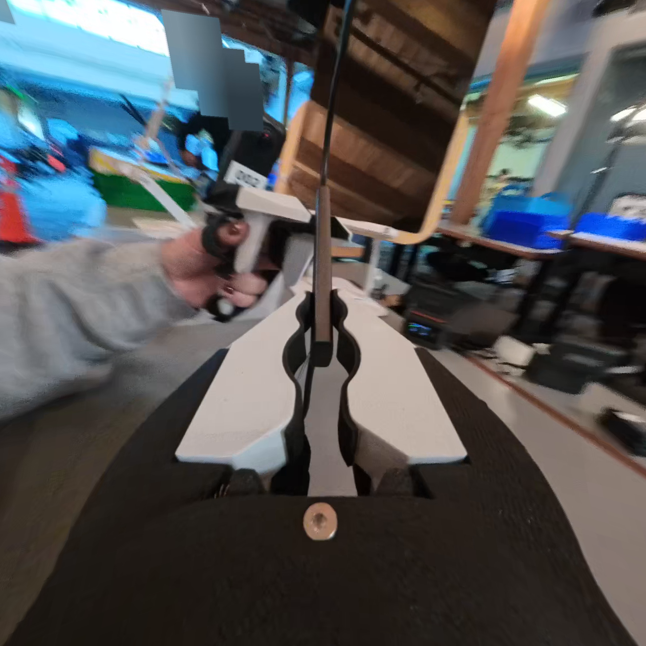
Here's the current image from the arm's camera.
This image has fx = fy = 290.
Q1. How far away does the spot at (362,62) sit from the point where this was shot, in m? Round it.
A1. Roughly 0.53 m from the viewpoint.

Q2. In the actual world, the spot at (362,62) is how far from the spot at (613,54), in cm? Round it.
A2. Close to 398 cm.

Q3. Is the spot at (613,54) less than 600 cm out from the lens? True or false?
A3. true

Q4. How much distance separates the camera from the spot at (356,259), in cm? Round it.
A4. About 96 cm from the camera.

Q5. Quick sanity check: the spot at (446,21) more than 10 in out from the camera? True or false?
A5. true

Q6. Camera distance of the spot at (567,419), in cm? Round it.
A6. Looks like 38 cm.

